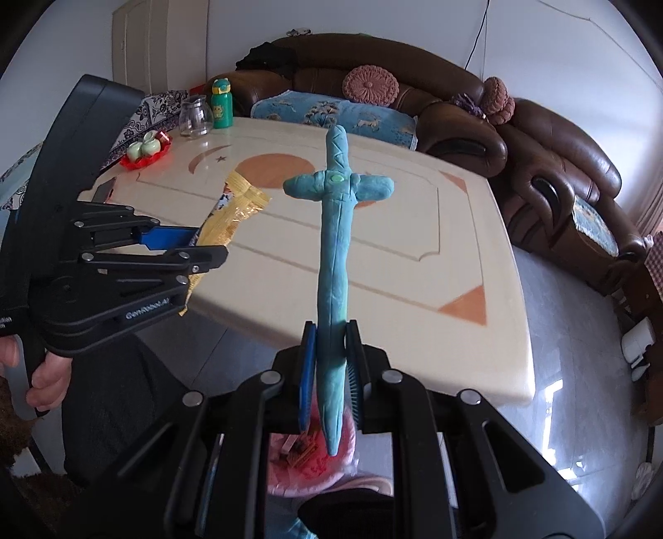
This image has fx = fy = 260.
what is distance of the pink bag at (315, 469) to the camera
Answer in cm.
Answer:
42.7 cm.
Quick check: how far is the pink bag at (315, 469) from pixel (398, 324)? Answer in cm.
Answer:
38.6 cm.
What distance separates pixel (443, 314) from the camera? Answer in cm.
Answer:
37.9 cm.
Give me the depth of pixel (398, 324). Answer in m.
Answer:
0.361 m.
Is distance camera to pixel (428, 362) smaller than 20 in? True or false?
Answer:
True.
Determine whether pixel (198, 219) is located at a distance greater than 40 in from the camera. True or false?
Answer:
False.
